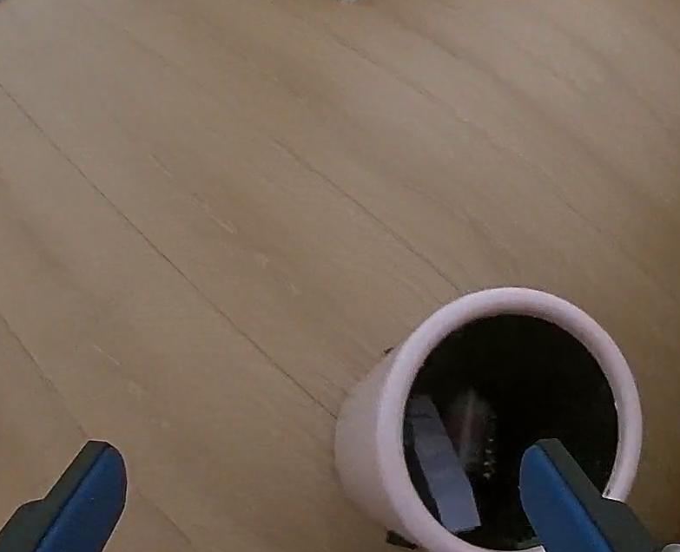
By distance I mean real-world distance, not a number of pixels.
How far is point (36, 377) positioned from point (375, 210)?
42.1cm

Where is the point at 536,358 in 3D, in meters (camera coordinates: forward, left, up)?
(0.370, -0.144, -0.059)

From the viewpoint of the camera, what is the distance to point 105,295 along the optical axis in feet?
1.790

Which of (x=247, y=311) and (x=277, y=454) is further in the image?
(x=247, y=311)

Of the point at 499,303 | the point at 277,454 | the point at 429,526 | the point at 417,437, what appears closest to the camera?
the point at 429,526

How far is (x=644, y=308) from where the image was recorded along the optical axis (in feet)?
1.886

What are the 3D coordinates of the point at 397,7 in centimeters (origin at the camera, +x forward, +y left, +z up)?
(73.7, -8.9, 40.9)

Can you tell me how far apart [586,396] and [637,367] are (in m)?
0.268

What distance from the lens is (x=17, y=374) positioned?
50.3 cm

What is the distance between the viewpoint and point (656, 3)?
0.815m

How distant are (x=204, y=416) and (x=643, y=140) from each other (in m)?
0.691

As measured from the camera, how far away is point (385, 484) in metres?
0.277

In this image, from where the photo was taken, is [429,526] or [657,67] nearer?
[429,526]

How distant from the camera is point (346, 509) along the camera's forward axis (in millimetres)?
478

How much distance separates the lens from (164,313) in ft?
1.777

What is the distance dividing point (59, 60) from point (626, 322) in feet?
2.802

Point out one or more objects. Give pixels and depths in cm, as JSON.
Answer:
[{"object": "floor", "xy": [184, 126], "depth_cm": 63.5}]

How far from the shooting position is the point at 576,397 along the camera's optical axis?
35.5 cm
